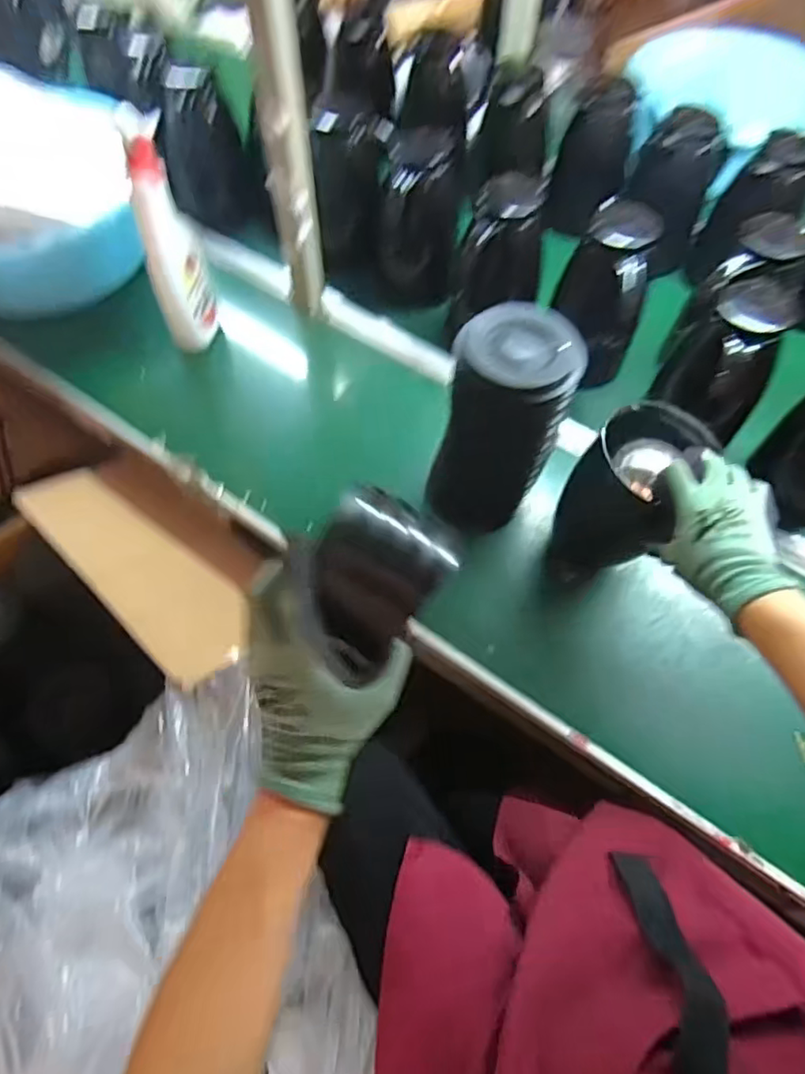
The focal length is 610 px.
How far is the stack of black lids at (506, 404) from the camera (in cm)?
68.9
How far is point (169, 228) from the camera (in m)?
0.745
